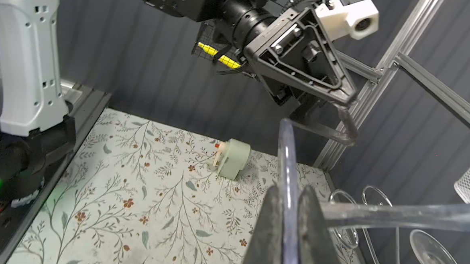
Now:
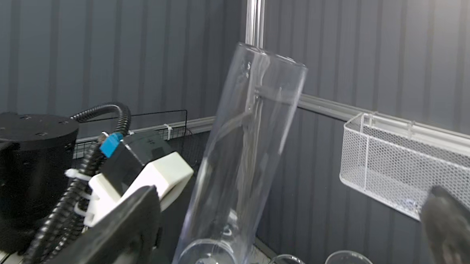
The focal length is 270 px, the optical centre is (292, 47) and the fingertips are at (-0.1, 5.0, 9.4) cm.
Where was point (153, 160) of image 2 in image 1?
[360, 1]
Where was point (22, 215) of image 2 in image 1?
out of view
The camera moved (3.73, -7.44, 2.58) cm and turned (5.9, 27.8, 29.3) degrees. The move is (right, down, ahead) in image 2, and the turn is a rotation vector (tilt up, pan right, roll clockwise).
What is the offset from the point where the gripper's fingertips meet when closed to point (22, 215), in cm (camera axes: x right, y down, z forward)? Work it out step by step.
Same point in image 1: out of view, so can't triangulate
Depth ≈ 18.9 cm
Right of the camera ≈ -18.9 cm
Down from the camera ≈ 11.1 cm
From the fingertips = (right, down, depth) - fingertips = (-18.9, 11.1, 18.9) - (-0.1, 5.0, 9.4) = (-18.8, 6.1, 9.5) cm
Would the fingertips close on that exact spot? no
